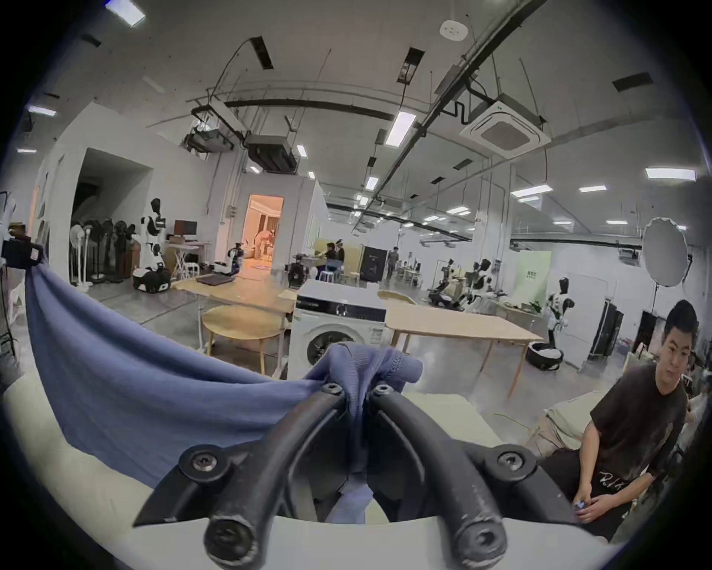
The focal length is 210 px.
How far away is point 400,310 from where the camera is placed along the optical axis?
5.824 feet

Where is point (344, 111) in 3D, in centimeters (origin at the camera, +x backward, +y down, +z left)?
(-295.0, -312.7, 20.3)

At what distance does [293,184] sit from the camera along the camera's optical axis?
5554 millimetres

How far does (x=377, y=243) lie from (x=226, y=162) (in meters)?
5.99

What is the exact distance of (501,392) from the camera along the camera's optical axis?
183.0 centimetres

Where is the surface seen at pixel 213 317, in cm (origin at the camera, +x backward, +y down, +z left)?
(-152.7, 27.2, 121.8)

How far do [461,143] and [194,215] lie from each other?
8.02 meters

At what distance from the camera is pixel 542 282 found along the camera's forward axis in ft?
10.81

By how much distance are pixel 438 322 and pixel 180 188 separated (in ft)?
19.75

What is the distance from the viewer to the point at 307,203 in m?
5.75

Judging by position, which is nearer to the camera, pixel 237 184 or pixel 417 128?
pixel 417 128

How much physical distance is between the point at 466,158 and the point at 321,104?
5446 millimetres

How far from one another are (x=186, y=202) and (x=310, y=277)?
14.679ft

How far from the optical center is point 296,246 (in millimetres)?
5912

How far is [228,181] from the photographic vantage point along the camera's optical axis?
15.339 feet

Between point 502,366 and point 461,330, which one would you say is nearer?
point 461,330

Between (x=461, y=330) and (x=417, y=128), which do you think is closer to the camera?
(x=461, y=330)

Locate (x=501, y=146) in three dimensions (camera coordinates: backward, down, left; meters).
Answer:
(-2.241, -2.117, -2.208)

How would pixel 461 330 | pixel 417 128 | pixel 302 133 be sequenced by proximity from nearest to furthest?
pixel 461 330 < pixel 417 128 < pixel 302 133

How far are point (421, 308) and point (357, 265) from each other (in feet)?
19.19

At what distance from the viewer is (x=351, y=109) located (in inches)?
113.72

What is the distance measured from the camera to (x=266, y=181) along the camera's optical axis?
213.79 inches

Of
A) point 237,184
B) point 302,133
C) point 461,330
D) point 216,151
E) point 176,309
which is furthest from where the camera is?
point 302,133
